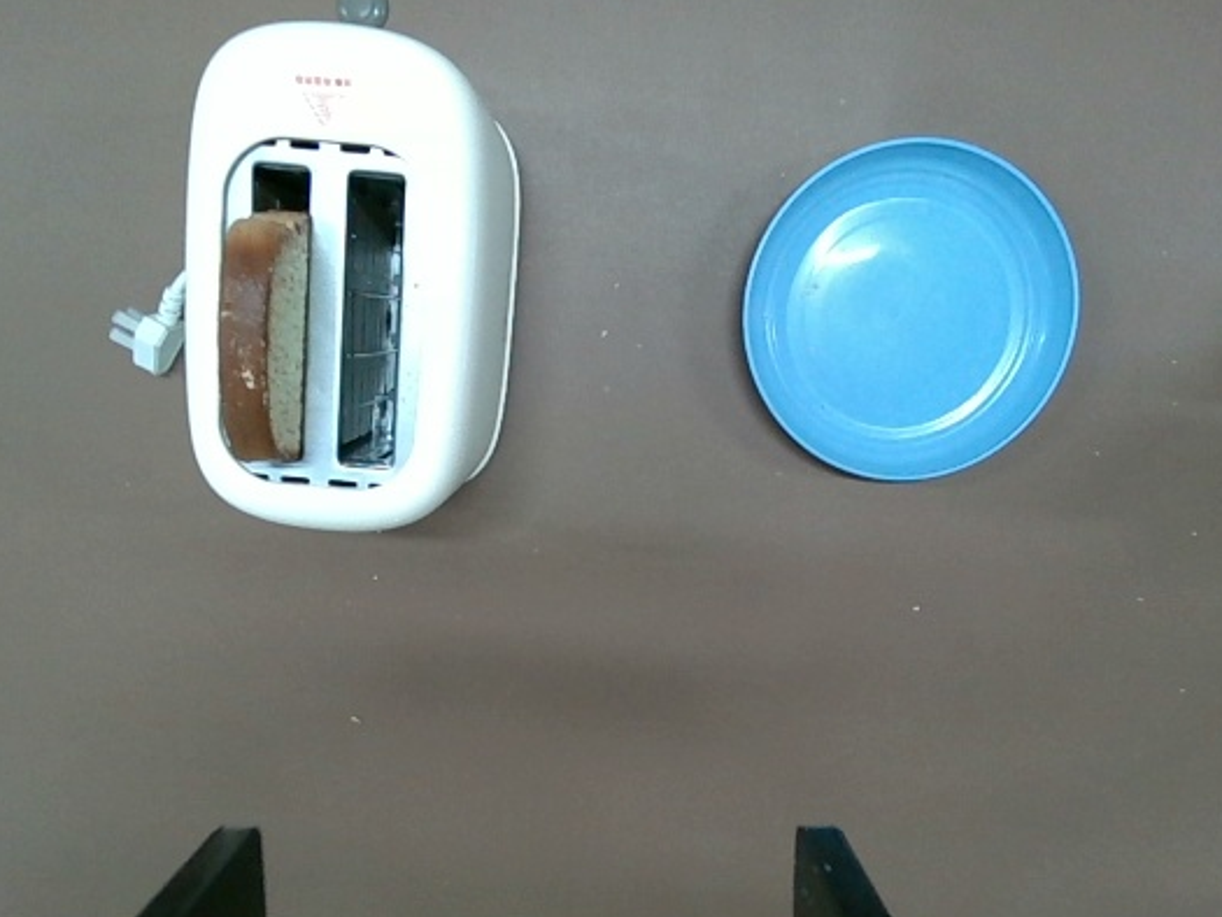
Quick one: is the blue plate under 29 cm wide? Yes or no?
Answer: Yes
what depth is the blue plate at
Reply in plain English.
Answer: The z-distance from the camera to the blue plate is 54.3 cm.
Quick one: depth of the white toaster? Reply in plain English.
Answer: The white toaster appears at a camera distance of 39.5 cm.
